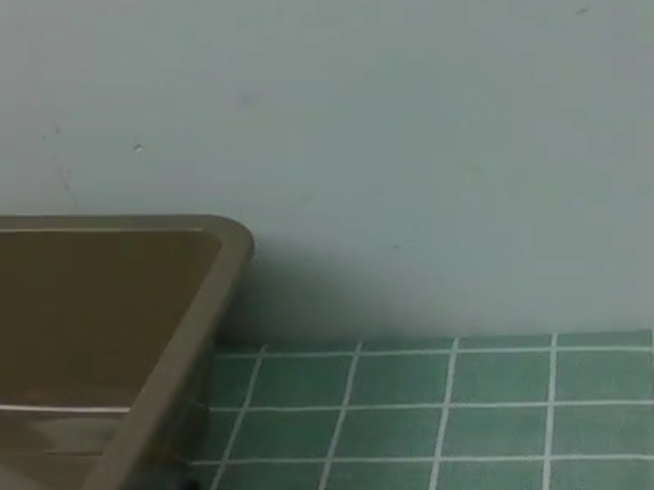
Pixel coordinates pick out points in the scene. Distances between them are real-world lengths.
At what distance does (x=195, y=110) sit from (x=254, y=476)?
17.0 cm

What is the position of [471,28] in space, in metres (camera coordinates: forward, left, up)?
(0.639, -0.064, 0.095)

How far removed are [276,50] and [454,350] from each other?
0.560 feet

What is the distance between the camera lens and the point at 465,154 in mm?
672

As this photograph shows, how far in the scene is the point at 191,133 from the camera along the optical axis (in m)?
0.690

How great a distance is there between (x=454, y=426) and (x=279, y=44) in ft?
0.619

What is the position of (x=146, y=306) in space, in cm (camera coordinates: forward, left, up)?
(68.6, 8.3, -2.8)

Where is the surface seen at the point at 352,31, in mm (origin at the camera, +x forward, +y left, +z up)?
(650, -11, 95)

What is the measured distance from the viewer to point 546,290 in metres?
0.703

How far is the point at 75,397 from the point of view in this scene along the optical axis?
2.359 feet

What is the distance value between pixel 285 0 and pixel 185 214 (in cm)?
12.5

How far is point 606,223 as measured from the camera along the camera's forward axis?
2.229ft

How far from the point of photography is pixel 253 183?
69.9 cm

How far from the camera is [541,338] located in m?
0.709

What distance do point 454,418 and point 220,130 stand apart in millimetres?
172

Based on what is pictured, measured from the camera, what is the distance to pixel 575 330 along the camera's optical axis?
2.331 feet

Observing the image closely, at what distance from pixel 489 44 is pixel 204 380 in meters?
0.195

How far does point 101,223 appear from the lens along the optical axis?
67.6cm
